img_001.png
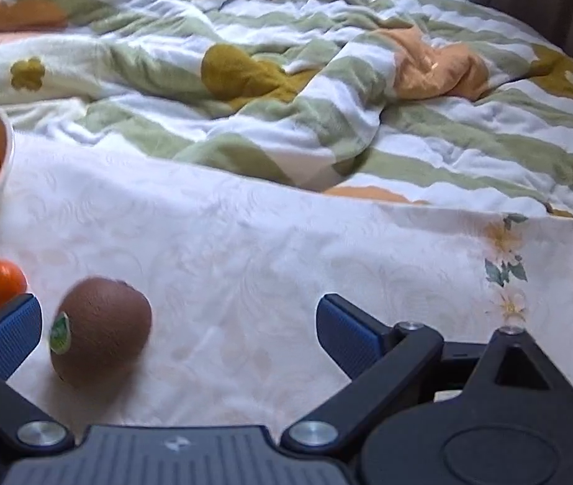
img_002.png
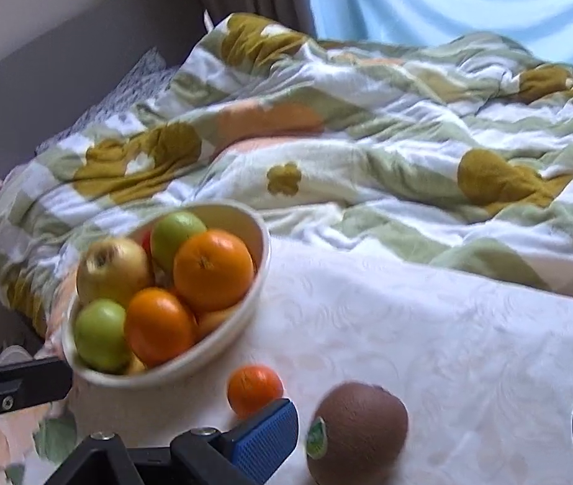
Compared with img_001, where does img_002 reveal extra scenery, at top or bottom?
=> Top.
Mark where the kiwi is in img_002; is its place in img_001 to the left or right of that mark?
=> Left.
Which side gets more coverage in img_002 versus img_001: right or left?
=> Left.
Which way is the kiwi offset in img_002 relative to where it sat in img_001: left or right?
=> Right.
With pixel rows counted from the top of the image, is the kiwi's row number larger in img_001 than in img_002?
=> No.
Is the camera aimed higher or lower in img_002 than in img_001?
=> Higher.
